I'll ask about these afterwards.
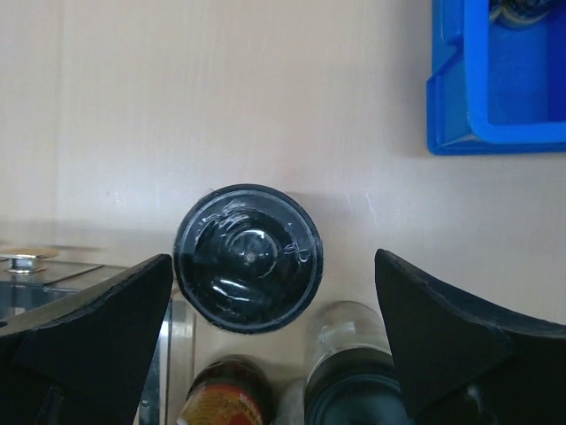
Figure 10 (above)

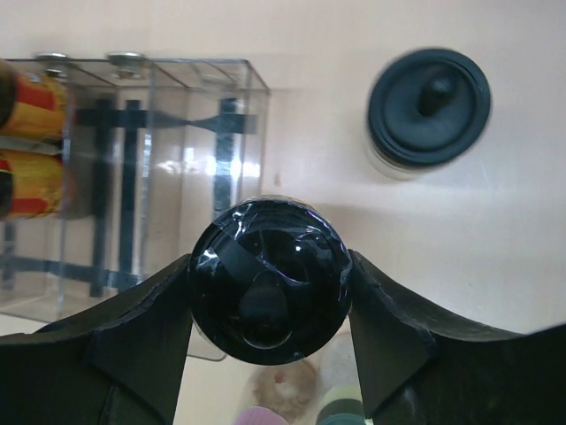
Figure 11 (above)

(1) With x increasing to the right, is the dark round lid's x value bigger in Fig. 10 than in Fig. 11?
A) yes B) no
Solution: B
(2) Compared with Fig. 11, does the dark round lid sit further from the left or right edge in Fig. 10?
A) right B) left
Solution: A
